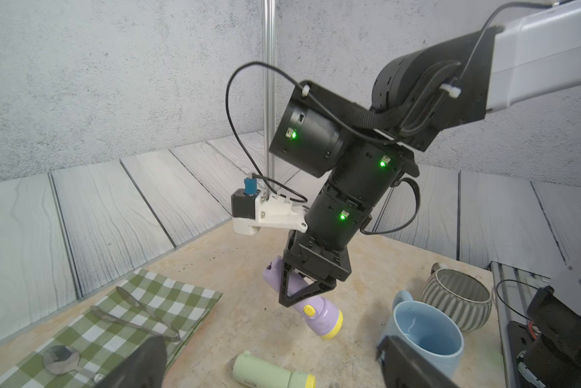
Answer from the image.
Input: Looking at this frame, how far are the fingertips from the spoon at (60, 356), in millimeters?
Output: 435 mm
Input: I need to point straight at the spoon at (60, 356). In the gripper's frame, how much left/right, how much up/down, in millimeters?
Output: 320 mm to the left, 250 mm down
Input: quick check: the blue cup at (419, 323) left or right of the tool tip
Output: Right
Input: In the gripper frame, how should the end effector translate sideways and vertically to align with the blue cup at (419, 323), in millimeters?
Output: 249 mm to the right, 227 mm down
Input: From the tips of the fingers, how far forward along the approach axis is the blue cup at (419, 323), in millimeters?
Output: 191 mm
